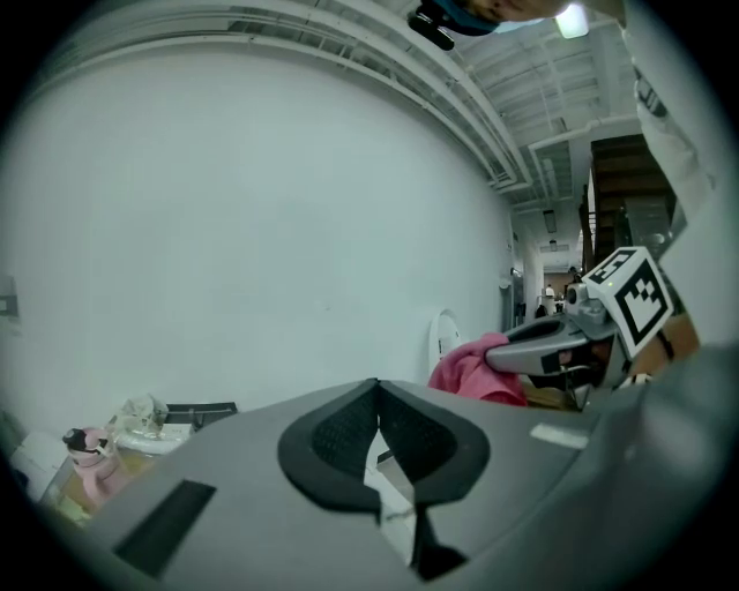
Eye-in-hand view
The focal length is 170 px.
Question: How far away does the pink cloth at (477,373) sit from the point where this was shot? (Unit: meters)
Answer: Around 0.160 meters.

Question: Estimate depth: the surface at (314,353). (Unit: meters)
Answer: Around 0.701 meters.

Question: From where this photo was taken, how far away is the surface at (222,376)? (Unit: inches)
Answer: Around 19.7 inches.

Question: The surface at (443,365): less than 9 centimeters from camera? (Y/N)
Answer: N.

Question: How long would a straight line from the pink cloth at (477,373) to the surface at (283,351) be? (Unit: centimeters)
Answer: Around 67.4 centimeters.

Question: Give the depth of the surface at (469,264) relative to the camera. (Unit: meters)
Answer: Around 1.409 meters.

